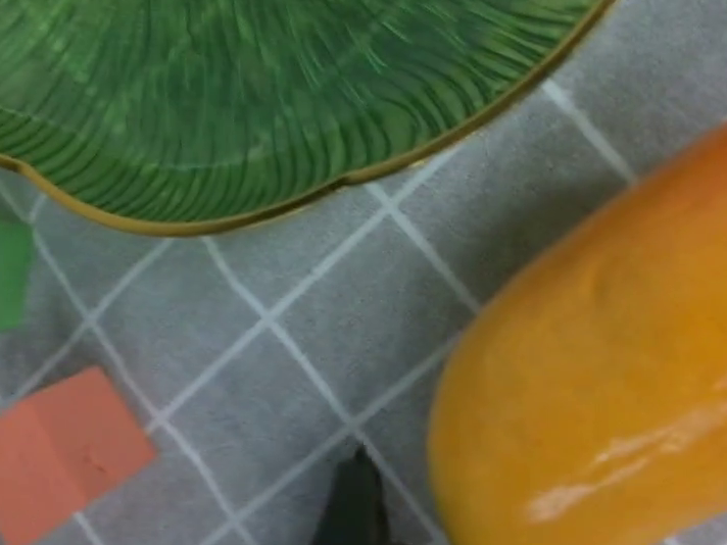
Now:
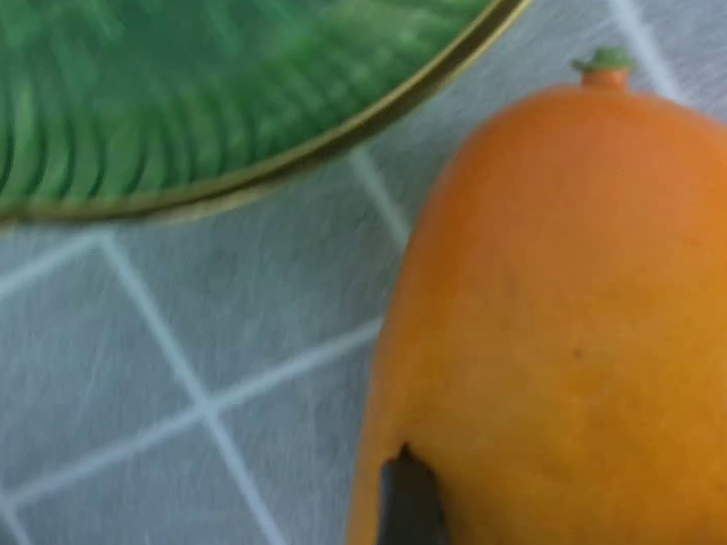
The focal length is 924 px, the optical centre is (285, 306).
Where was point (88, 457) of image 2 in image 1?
[410, 376]
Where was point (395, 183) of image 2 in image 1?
[601, 114]
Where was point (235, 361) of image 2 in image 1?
[506, 277]
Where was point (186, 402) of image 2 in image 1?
[468, 314]
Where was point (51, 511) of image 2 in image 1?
[390, 423]
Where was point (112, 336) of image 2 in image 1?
[412, 280]
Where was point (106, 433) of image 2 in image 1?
[420, 354]
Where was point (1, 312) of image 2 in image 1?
[332, 281]
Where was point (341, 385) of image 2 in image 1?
hidden
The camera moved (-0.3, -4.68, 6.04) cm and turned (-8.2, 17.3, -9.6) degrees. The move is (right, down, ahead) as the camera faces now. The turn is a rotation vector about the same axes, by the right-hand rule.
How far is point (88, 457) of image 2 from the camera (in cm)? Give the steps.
In image 1: (410, 376)
Lens distortion: small
Corrected for the turn = (410, 376) rotated by (8.2, -17.3, 9.6) degrees = (127, 239)
Shift in y = 239 - 457 = -218 px
Pixels from centre = 239 - 306 = -67 px
Depth = (focal length * move down - pixels from centre * move ahead) / shift = (924 * (-4.68) - (-67) * 6.04) / (-218) = (-4324.32 - (-404.68)) / (-218) = -3919.64 / (-218) = 18.0 cm
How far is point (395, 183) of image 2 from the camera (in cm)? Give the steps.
In image 1: (601, 114)
Lens distortion: small
Corrected for the turn = (601, 114) rotated by (8.2, -17.3, 9.6) degrees = (355, 19)
Shift in y = 19 - 183 = -164 px
Pixels from centre = 19 - 306 = -287 px
Depth = (focal length * move down - pixels from centre * move ahead) / shift = (924 * (-4.68) - (-287) * 6.04) / (-164) = (-4324.32 - (-1733.48)) / (-164) = -2590.84 / (-164) = 15.8 cm
